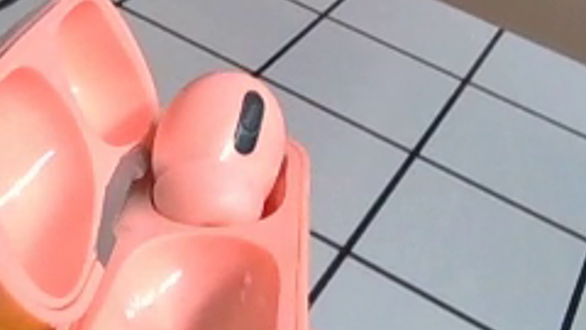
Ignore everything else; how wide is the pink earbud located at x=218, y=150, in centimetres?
About 1.6 centimetres across.
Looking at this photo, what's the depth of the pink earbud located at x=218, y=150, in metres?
About 0.105 metres from the camera.
